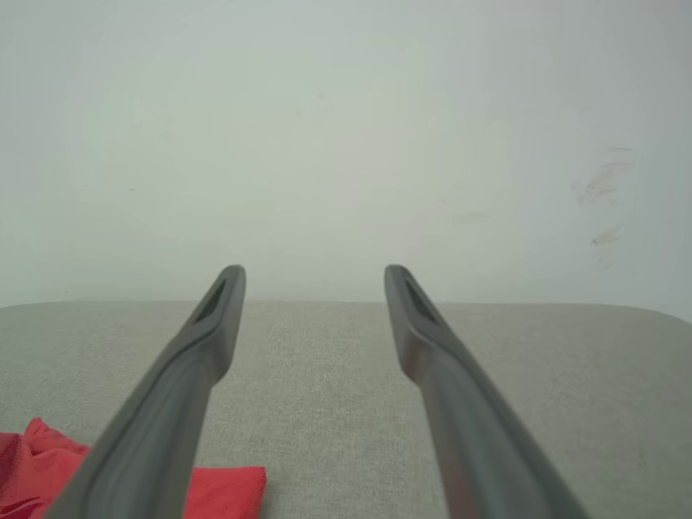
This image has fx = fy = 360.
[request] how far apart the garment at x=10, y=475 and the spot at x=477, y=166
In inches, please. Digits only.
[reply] 26.3
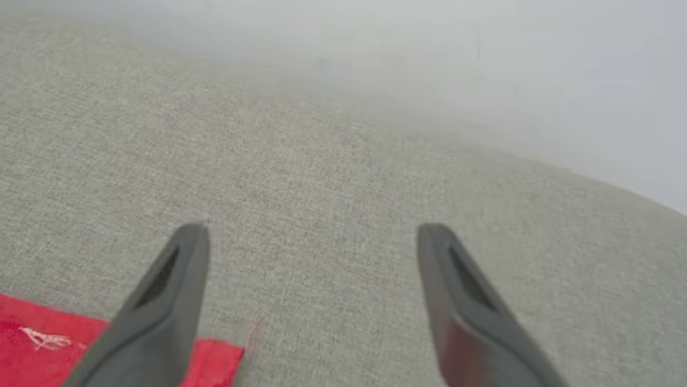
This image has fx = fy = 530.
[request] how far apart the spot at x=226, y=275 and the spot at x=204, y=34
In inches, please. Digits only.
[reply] 15.2
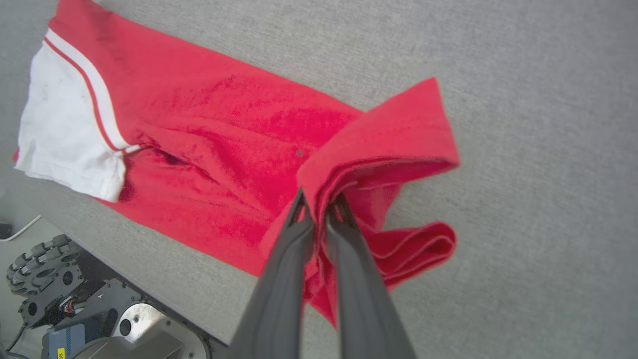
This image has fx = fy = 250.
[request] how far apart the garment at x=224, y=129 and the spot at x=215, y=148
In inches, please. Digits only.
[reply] 0.6
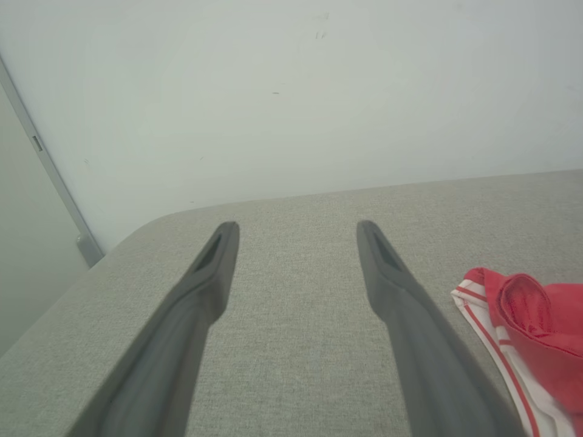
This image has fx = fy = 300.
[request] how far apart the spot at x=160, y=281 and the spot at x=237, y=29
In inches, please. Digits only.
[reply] 19.6
